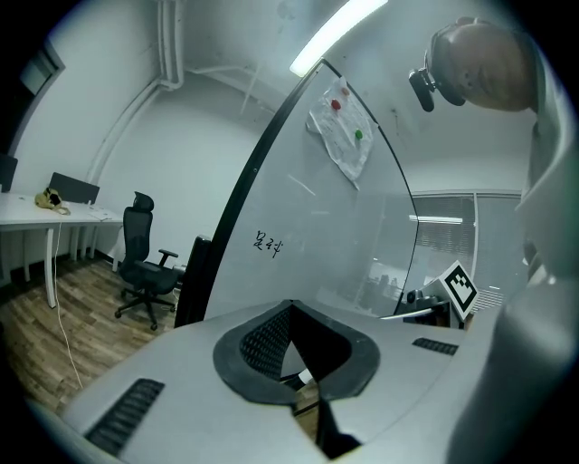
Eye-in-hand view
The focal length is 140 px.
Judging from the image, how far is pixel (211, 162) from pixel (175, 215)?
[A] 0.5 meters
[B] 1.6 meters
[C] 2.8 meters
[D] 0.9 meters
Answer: [D] 0.9 meters
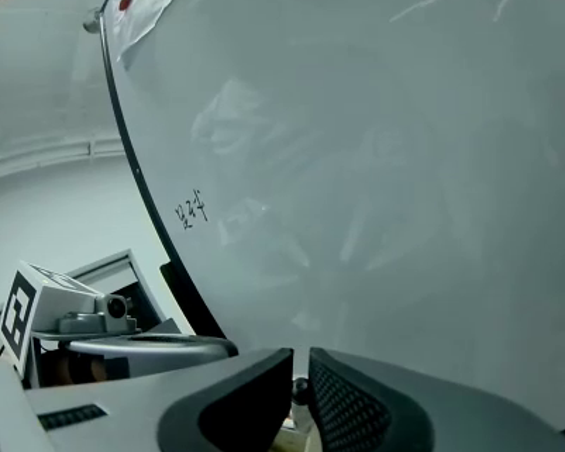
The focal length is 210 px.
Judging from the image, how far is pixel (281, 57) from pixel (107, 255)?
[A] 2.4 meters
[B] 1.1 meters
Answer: [A] 2.4 meters
